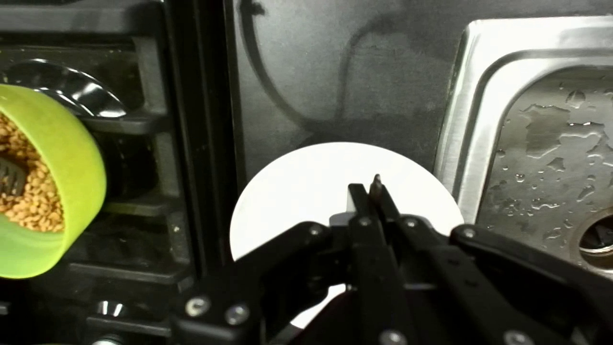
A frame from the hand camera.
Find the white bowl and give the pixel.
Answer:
x=296, y=187
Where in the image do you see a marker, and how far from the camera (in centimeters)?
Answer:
This image doesn't seem to have a marker in it.
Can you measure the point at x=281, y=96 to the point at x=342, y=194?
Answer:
10.0 cm
